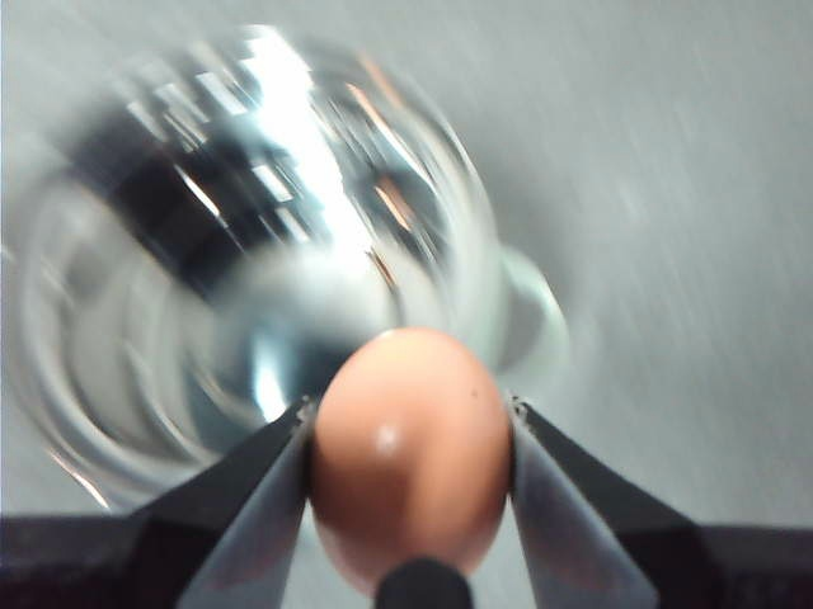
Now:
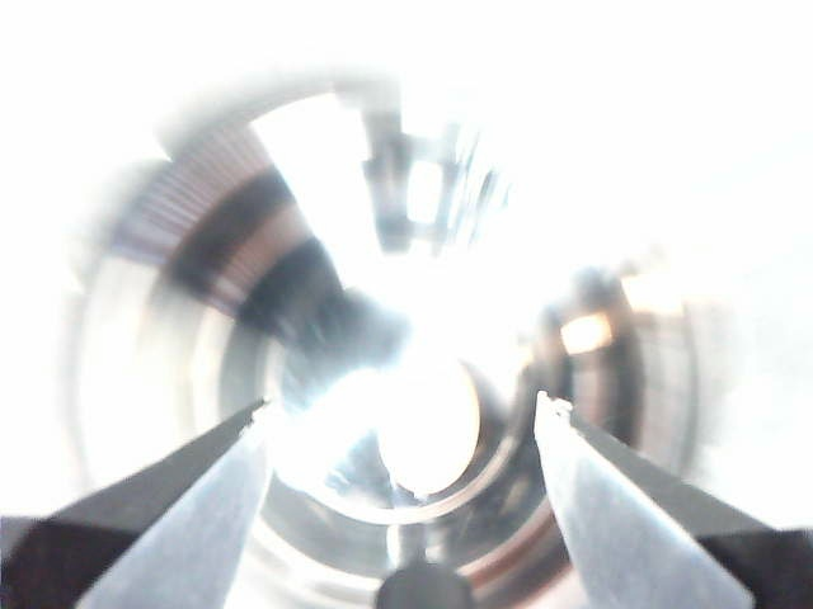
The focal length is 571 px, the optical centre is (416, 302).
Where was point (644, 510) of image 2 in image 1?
on the gripper
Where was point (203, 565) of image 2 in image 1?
on the gripper
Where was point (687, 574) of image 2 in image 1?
on the gripper
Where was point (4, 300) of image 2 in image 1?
out of view
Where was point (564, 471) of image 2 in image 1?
on the gripper
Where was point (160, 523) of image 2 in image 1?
on the gripper
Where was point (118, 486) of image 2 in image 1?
on the gripper
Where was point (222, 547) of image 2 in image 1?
on the gripper
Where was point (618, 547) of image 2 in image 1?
on the gripper
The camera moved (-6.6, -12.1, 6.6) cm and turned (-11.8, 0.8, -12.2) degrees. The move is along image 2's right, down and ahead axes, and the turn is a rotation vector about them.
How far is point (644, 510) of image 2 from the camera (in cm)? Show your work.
Match in image 1: it moves with the camera, so can't triangulate
Estimated depth ~ 8.8 cm
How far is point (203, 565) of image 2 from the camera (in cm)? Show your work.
Match in image 1: it moves with the camera, so can't triangulate
Estimated depth ~ 9.4 cm
